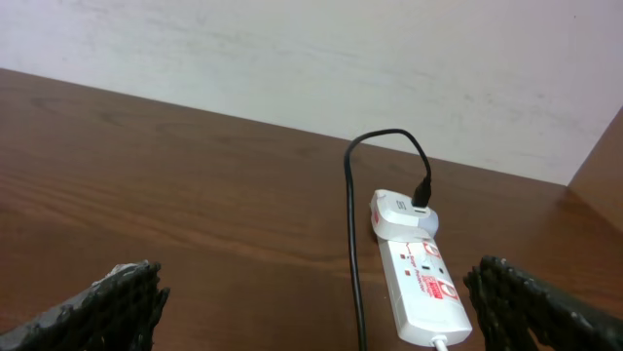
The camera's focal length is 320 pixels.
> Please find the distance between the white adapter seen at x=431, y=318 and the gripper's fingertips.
About 22.0 cm.
